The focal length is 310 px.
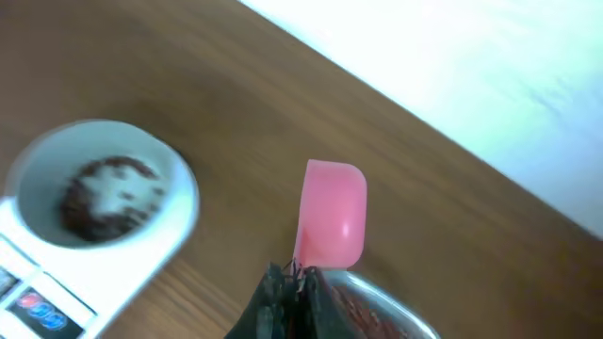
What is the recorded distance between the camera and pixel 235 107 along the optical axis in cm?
43.2

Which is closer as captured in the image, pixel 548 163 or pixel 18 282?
pixel 18 282

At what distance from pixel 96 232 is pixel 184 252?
8.8 cm

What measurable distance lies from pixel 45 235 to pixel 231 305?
0.179 m

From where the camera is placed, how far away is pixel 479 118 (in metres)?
0.460

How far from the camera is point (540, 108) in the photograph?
40.4 centimetres

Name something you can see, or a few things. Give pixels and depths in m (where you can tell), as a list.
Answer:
- bean tub (378, 300): 0.300 m
- pink scoop (332, 218)

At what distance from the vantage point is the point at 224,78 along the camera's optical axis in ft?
1.475

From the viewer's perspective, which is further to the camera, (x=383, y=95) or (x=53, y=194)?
(x=383, y=95)

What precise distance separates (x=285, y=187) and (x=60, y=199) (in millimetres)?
234

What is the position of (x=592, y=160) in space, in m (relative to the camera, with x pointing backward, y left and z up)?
(-0.419, -0.406, 0.012)

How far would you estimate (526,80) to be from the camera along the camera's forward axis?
0.389 m

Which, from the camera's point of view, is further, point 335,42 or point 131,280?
point 335,42

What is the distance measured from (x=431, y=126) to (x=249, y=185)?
327 millimetres

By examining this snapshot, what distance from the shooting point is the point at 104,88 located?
39.4cm

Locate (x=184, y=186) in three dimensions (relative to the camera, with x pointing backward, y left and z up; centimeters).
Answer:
(-32.6, 12.2, -1.9)

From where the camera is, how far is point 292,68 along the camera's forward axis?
19.39 inches

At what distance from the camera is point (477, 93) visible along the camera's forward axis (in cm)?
43.3
